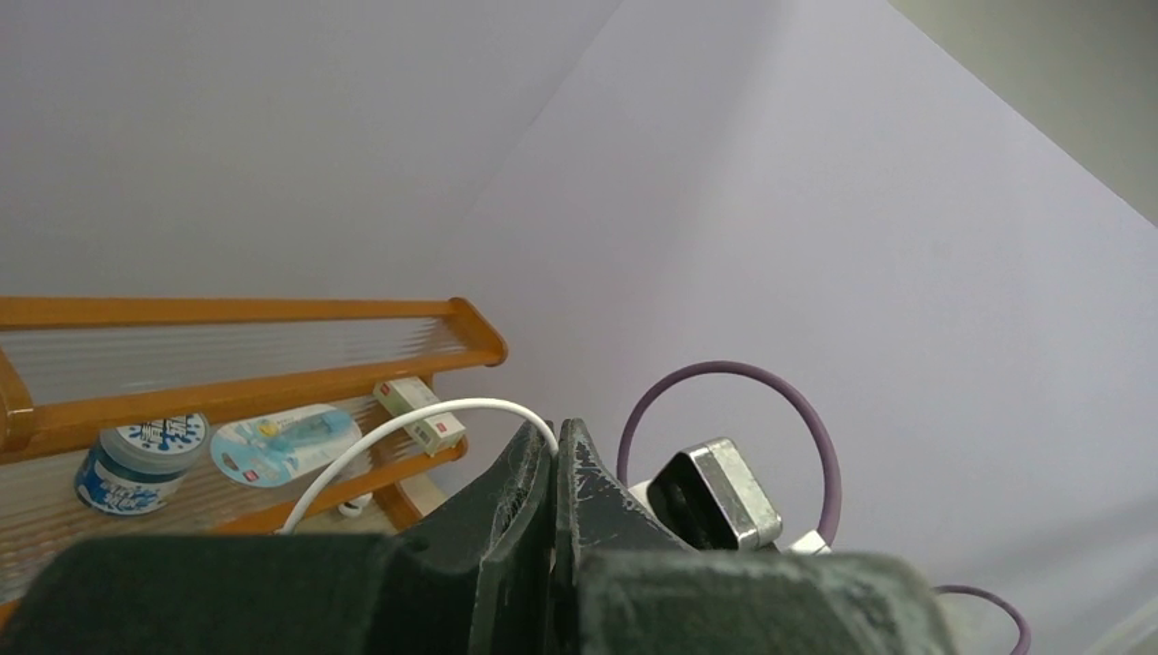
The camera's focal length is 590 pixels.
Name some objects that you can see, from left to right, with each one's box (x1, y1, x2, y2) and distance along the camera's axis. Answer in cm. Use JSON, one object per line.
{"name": "blue and white jar", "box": [75, 413, 209, 516], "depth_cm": 41.3}
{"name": "light blue blister package", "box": [210, 404, 361, 487], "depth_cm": 57.0}
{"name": "small white box", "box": [373, 378, 466, 456], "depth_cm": 71.6}

